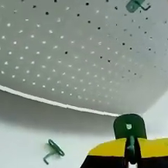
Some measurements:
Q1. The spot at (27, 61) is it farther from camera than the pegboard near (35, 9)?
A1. yes

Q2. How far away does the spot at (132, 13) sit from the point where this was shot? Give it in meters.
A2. 0.293 m

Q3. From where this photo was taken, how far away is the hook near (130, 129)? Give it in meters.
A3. 0.116 m

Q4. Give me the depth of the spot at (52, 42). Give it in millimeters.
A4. 303 mm

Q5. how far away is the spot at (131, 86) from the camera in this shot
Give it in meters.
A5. 0.465 m

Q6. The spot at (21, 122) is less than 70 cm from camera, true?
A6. yes

